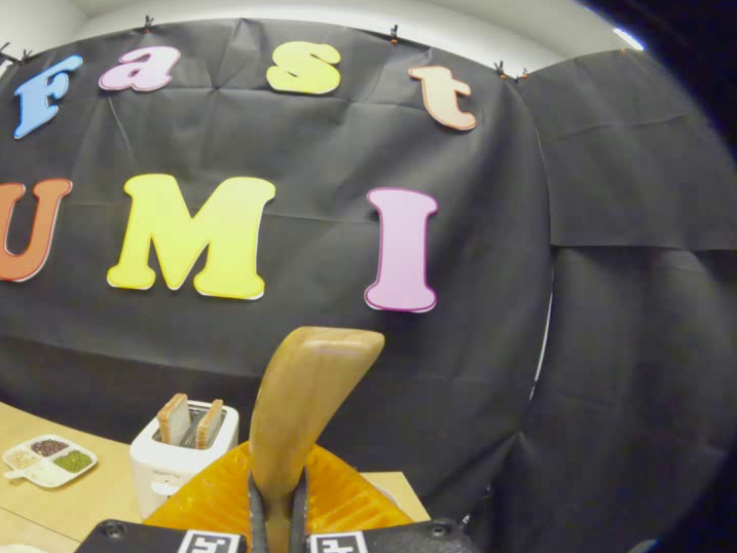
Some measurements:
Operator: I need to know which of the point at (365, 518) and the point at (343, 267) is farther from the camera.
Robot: My answer is the point at (343, 267).
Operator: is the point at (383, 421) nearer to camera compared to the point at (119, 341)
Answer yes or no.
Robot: No.
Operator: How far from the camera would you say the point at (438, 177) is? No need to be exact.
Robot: 77 cm, roughly.
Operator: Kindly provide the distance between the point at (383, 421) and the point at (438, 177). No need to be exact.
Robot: It comes to 65 cm.
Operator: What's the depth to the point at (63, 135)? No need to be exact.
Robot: It's roughly 51 cm from the lens.
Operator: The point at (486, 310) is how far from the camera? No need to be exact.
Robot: I'd say 77 cm.
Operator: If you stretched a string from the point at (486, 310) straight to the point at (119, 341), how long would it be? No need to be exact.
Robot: That's roughly 84 cm.
